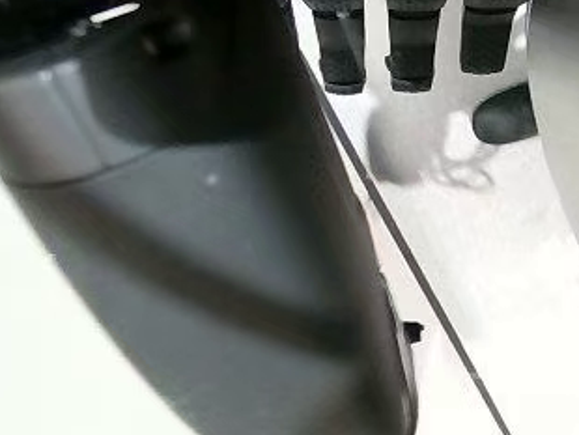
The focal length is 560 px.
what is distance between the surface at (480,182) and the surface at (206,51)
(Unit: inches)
A string stretched from the surface at (480,182) to the surface at (206,51) would measure 24.2 inches.
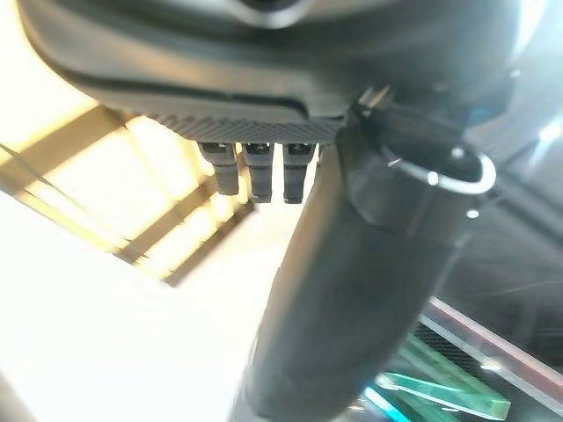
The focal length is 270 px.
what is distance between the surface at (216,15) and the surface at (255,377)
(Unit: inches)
A string stretched from the surface at (216,15) to the surface at (255,377) would measure 3.7 inches.
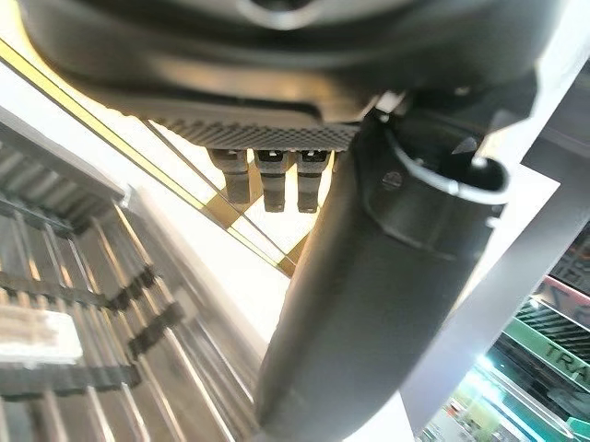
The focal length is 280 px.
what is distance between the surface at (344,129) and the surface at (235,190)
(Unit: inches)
A string stretched from the surface at (344,129) to the surface at (235,190) would measure 3.8 inches.
